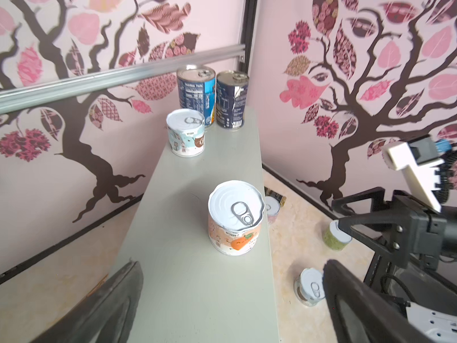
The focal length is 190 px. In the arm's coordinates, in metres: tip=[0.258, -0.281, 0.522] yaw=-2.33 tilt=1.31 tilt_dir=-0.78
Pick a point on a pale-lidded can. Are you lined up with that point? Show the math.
Pale-lidded can: at (236, 200)
Spot straight below the gripper: (219, 338)
Error right in the image ~ 0.017 m
Error up in the image ~ 0.124 m
Image right, in the arm's axes = (cos(yaw), sin(yaw)) = (cos(-2.33), sin(-2.33)) = (-0.688, -0.725)
Image up, in the arm's axes = (-sin(yaw), cos(yaw)) = (0.725, -0.688)
Move = error right * image right + error up * image up = 0.017 * (-0.688, -0.725) + 0.124 * (0.725, -0.688) = (0.078, -0.098) m
New position = tip + move = (0.258, -0.281) + (0.078, -0.098) = (0.336, -0.379) m
Distance to move = sqrt(0.078**2 + (-0.098)**2) = 0.125 m
Lined up (within 0.02 m)? 0.125 >= 0.02, so no
